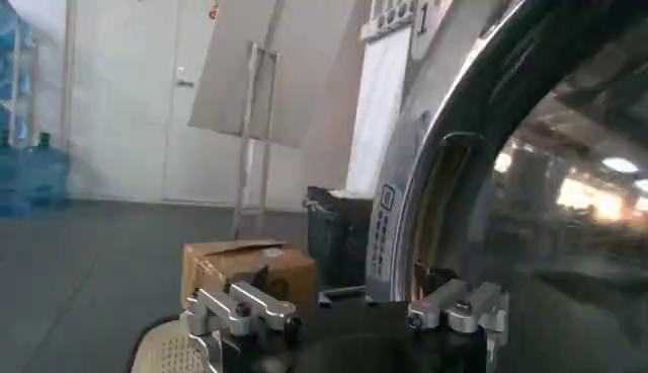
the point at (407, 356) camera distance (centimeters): 11.8
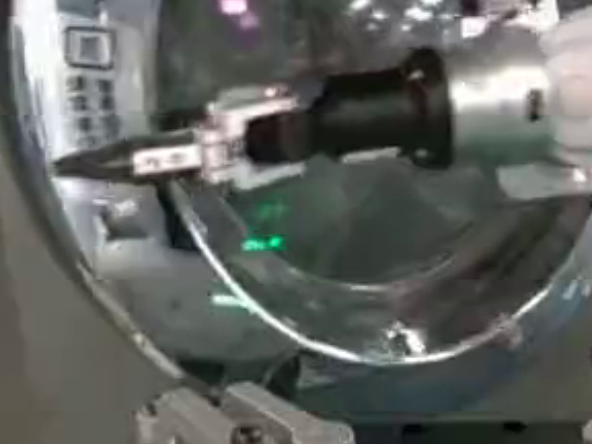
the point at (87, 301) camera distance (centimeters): 54.6
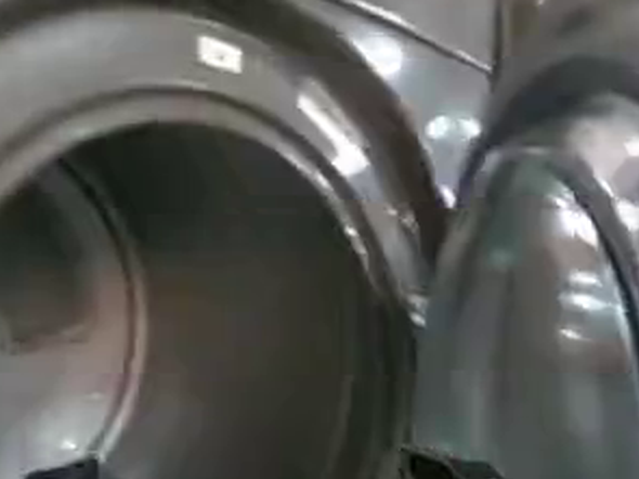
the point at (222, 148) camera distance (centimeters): 53.4
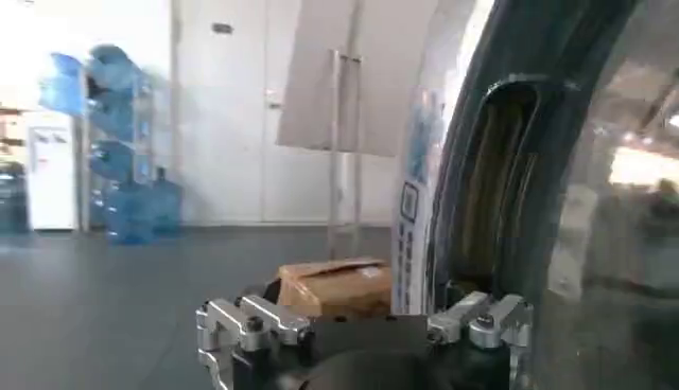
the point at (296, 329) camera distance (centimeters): 13.0
